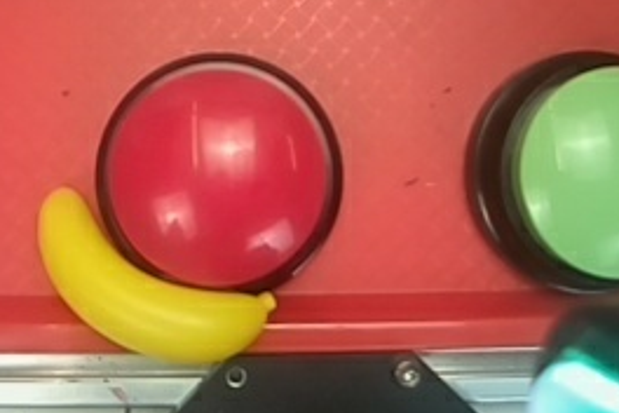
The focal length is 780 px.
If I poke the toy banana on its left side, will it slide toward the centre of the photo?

yes

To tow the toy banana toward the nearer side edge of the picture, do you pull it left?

yes

